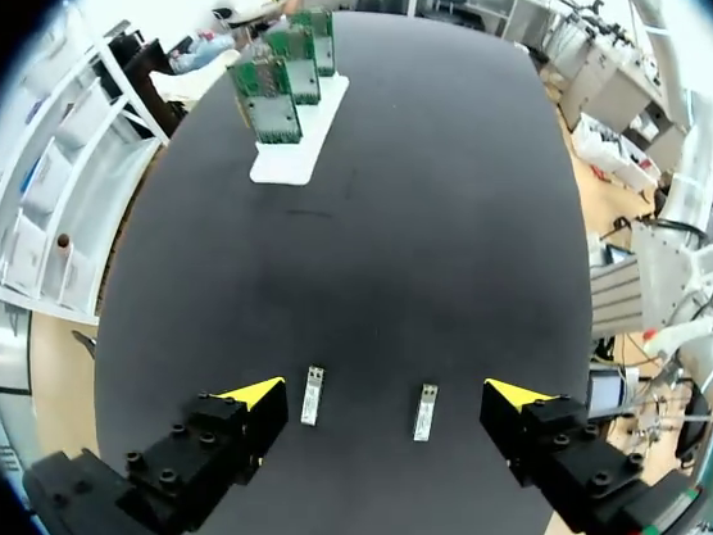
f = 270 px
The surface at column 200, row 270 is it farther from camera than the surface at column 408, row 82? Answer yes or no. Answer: No
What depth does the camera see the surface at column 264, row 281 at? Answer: Somewhere near 274 millimeters.
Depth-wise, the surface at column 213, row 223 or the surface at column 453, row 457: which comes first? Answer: Closer: the surface at column 453, row 457
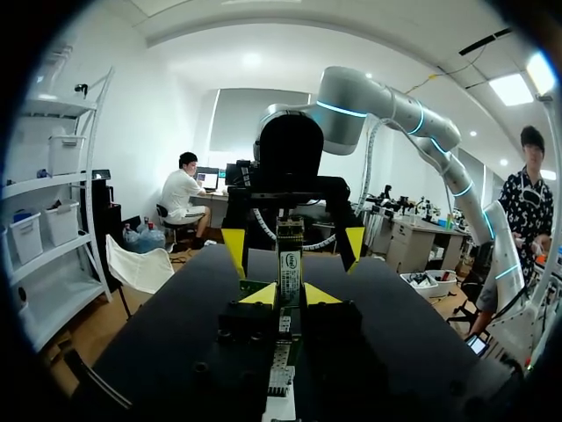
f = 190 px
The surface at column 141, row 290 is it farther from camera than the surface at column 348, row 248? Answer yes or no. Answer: Yes
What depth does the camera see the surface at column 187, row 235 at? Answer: Somewhere near 2490 millimeters.
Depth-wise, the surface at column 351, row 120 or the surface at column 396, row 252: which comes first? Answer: Closer: the surface at column 351, row 120
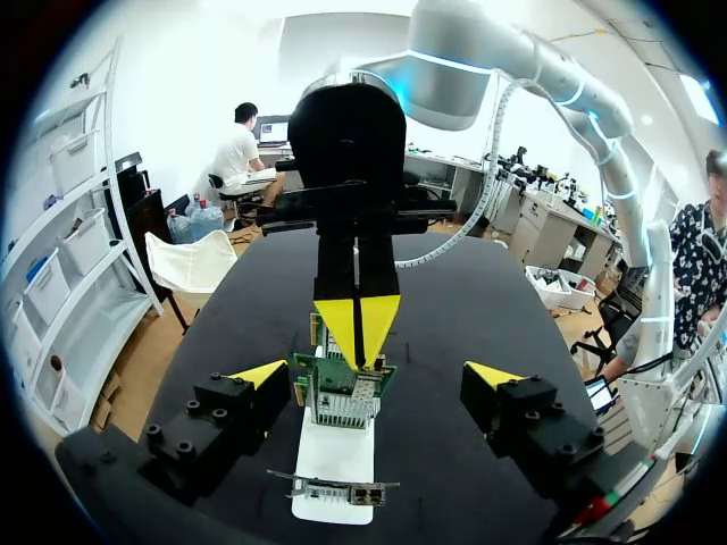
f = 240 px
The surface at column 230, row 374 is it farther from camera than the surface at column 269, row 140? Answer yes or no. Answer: No
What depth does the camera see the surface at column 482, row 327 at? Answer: Somewhere near 382 millimeters.
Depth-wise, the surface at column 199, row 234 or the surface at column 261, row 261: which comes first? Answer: Closer: the surface at column 261, row 261
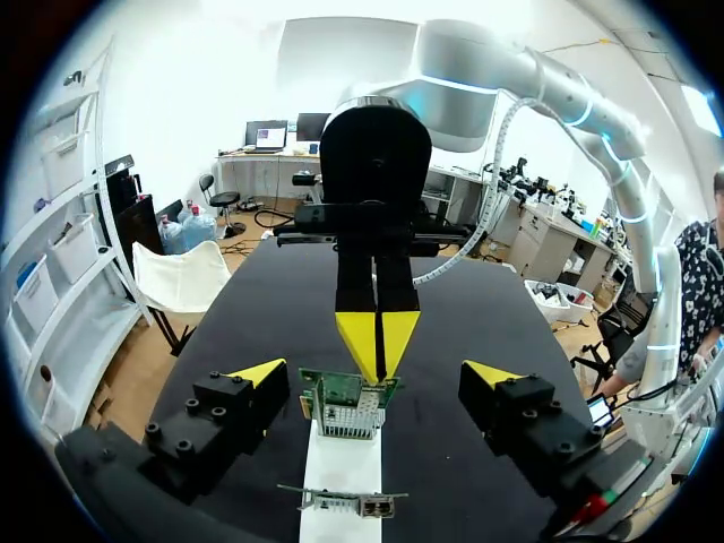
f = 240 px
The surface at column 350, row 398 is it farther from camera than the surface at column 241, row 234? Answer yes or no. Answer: No
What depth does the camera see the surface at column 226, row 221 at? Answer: Somewhere near 2075 millimeters.
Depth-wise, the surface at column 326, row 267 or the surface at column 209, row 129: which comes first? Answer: Closer: the surface at column 326, row 267
